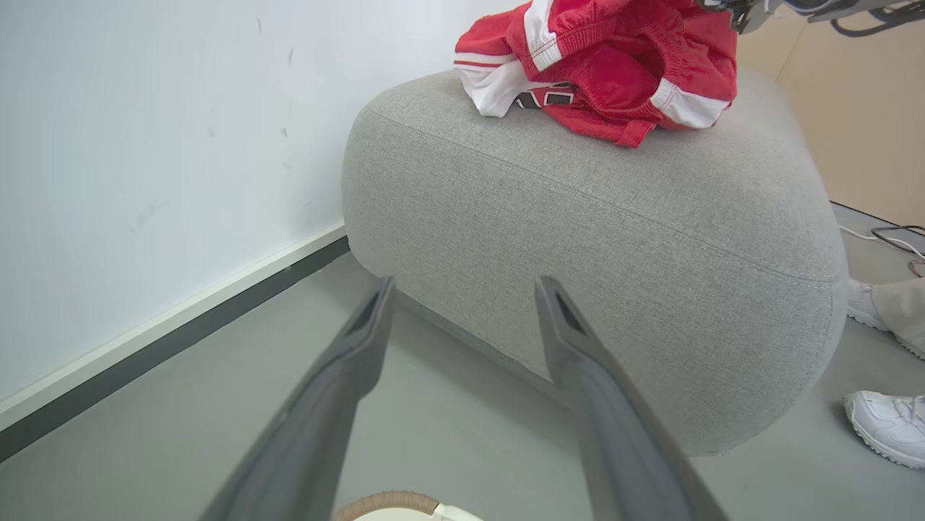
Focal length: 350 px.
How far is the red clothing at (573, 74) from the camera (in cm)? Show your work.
Real size ≈ 27.4 cm
Edge pixels: (457, 74), (736, 74)
Apparent size = 736 − 457 = 279 px
Distance from the camera = focal length × real size ÷ apparent size = 350 × 27.4 ÷ 279 = 34.4 cm
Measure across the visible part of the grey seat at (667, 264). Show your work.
Real size ≈ 51.5 cm
Edge pixels: (360, 264), (846, 264)
Apparent size = 846 − 360 = 486 px
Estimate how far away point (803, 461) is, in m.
0.473
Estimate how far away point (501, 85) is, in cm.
35.4
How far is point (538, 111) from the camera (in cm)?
37.0
